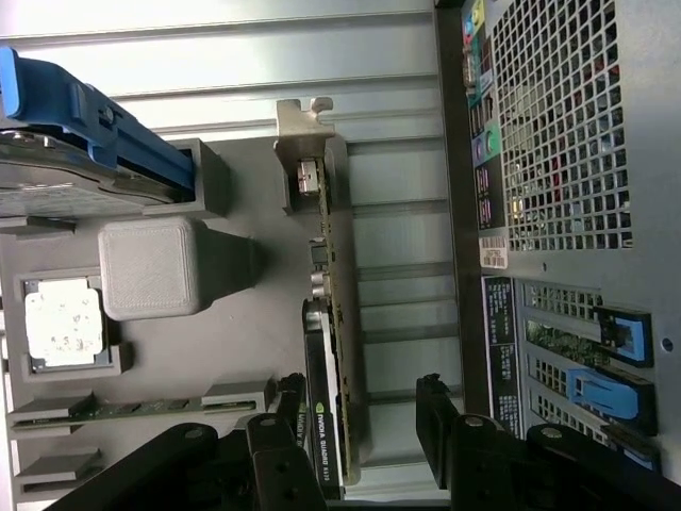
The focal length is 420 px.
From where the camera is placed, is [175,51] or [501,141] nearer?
[501,141]

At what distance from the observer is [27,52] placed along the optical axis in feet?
0.866

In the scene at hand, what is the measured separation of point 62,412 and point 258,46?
246 mm

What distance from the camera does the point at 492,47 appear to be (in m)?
0.209

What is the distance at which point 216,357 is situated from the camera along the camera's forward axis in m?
0.259

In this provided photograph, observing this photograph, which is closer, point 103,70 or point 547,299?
point 547,299

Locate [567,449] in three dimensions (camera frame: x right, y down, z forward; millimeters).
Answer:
(48, 40, 88)

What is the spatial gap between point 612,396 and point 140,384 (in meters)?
0.246

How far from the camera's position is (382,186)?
0.265 metres

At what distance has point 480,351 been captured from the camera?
9.88 inches

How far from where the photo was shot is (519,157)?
0.189m

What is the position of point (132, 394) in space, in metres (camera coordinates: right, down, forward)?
(-0.128, 0.083, 0.257)

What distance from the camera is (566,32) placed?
148mm

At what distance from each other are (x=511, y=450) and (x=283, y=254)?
189mm

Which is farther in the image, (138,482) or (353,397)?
(353,397)

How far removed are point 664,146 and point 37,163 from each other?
0.176 meters

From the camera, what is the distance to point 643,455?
4.87 inches

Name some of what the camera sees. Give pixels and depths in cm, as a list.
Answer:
- processor (64,318): 24.0 cm
- memory stick (139,407): 25.0 cm
- hard drive (64,171): 13.4 cm
- silver end bracket (308,132): 13.9 cm
- gpu (332,318): 18.5 cm
